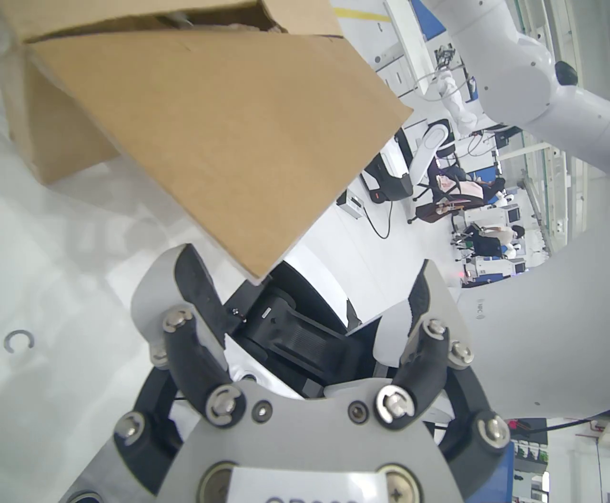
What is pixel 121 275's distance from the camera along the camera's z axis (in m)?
0.208

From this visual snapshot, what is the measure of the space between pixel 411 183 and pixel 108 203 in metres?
2.134

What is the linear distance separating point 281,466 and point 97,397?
239 mm

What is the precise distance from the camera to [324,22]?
222 millimetres

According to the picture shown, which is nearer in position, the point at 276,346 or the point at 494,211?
the point at 276,346

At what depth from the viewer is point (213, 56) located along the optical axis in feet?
0.377

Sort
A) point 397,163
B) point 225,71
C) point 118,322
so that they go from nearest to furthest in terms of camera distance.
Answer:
point 225,71
point 118,322
point 397,163

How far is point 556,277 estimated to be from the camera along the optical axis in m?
0.282

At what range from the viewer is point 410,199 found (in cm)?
291.9

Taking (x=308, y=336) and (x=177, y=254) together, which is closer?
(x=177, y=254)

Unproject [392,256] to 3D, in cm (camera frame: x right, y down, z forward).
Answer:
(84.7, 4.3, 234.8)

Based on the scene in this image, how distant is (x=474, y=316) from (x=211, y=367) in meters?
0.400

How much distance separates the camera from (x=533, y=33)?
3.877 m

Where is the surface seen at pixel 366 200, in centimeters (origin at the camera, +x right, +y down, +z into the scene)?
(49.3, -45.6, 200.6)

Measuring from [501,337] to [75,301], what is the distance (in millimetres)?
484

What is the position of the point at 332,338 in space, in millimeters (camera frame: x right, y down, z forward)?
(78, 307, 802)

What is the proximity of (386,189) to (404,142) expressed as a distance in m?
0.481

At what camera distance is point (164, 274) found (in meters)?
0.081

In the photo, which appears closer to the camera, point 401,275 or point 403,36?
point 403,36

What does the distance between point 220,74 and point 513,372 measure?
0.435m

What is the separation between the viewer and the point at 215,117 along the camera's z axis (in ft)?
0.332

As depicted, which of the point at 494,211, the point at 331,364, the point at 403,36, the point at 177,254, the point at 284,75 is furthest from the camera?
the point at 494,211

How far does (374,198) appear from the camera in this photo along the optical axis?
2.047m
